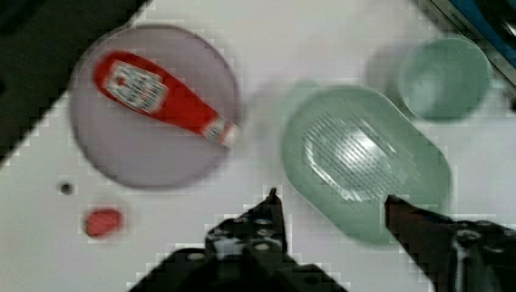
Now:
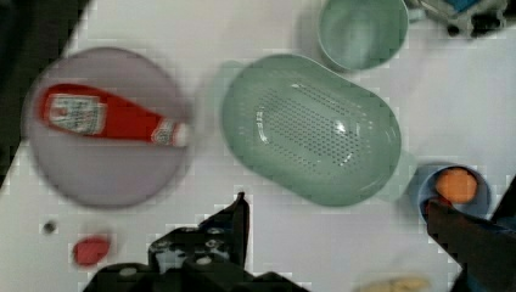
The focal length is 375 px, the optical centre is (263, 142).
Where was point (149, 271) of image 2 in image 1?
on the gripper
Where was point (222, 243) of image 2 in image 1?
on the gripper
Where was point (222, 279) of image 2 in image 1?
on the gripper
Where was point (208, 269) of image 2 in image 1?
on the gripper
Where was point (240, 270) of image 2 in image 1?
on the gripper
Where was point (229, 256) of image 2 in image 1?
on the gripper
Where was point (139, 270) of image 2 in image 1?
on the gripper
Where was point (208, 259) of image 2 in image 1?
on the gripper
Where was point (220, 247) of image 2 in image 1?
on the gripper
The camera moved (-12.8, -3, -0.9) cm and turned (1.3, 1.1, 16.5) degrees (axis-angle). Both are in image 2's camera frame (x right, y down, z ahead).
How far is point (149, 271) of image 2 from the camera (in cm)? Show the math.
In image 1: it moves with the camera, so can't triangulate
Estimated depth ≈ 9.7 cm
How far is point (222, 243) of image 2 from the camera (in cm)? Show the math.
In image 1: it moves with the camera, so can't triangulate
Estimated depth ≈ 11.4 cm
